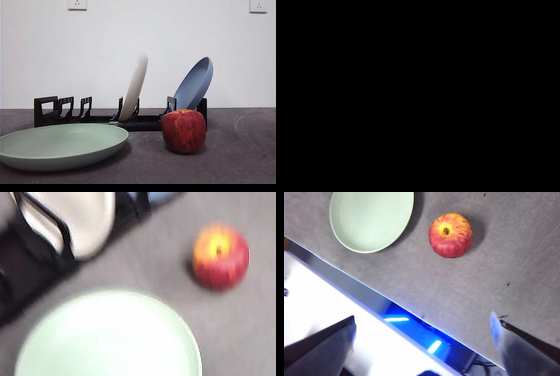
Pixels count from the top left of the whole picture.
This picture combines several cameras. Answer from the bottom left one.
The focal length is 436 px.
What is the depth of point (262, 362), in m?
0.519
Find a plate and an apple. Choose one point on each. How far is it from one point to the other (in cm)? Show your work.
Plate: at (109, 374), depth ~ 49.7 cm
Apple: at (220, 257), depth ~ 52.6 cm
Offset across the image ~ 18.9 cm
Depth offset = 52.6 - 49.7 = 2.9 cm
Distance = sqrt(offset across the image**2 + depth offset**2) = sqrt(18.9**2 + 2.9**2) = 19.1 cm
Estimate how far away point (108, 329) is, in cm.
52.7
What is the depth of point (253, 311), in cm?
55.5
